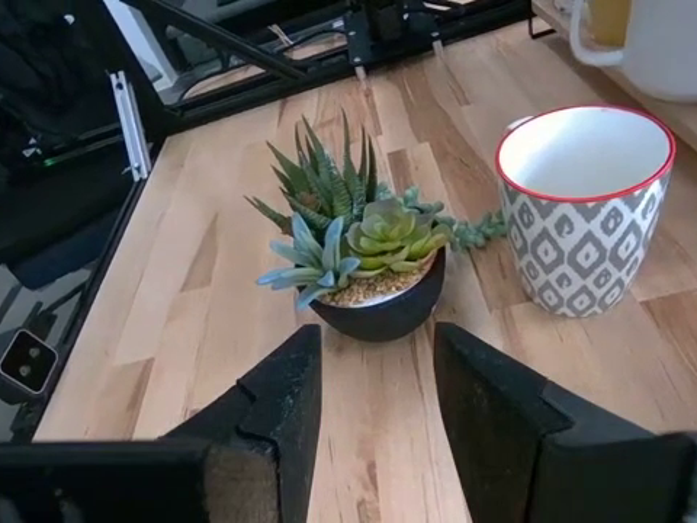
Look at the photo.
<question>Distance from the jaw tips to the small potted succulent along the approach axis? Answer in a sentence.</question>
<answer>The fingertips would draw level with the small potted succulent after a forward move of 174 millimeters.</answer>
